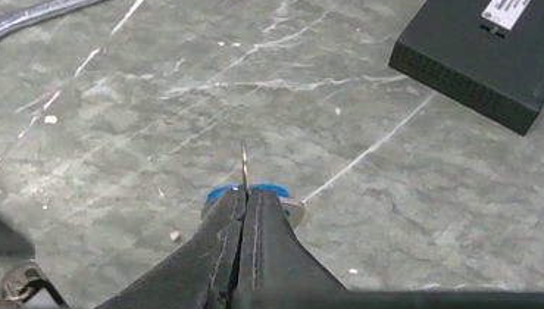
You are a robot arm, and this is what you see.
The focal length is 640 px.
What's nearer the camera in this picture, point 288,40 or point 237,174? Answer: Point 237,174 sits closer.
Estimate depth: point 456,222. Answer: Close to 14.6 inches.
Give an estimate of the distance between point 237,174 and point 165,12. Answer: Close to 5.6 inches.
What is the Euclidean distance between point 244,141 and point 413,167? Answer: About 4.1 inches apart.
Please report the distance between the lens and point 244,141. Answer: Somewhere near 15.4 inches.
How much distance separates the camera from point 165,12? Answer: That's 17.5 inches.
